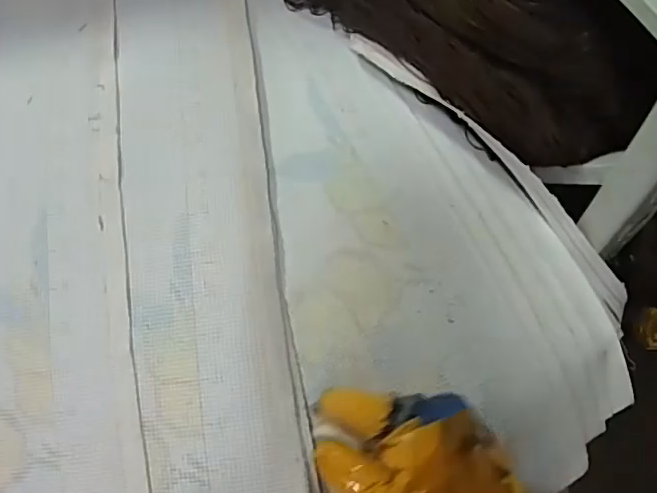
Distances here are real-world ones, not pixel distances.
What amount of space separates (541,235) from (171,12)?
0.349m

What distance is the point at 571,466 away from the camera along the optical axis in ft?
1.301

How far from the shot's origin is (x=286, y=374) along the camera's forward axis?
379mm

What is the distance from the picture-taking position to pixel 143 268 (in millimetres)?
398

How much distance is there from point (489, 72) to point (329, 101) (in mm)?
126

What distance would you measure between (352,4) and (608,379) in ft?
1.123

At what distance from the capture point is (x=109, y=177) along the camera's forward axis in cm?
42.1

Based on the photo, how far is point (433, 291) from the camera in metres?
0.410

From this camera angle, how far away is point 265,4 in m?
0.501

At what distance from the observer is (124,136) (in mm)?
436

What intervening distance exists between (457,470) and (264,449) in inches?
5.21

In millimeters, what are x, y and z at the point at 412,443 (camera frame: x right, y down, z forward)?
(40, 91, 275)

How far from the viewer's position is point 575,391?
15.59 inches

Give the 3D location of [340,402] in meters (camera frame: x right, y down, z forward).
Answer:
(0.007, 0.082, 0.319)

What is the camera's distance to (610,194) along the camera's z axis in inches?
15.04

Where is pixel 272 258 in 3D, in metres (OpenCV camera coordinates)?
(-0.037, 0.008, 0.413)
